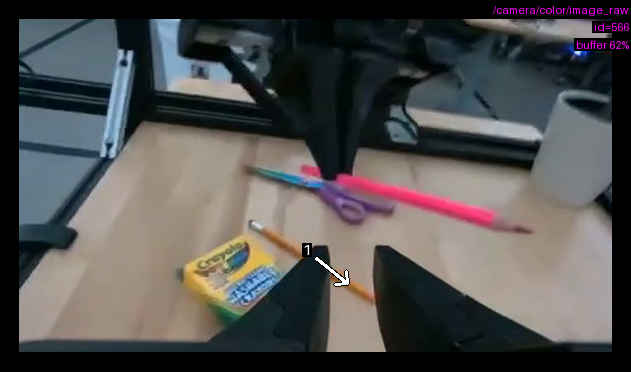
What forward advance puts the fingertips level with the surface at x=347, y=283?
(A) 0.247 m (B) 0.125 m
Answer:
A
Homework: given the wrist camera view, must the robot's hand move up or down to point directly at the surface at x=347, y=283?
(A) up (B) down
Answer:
B
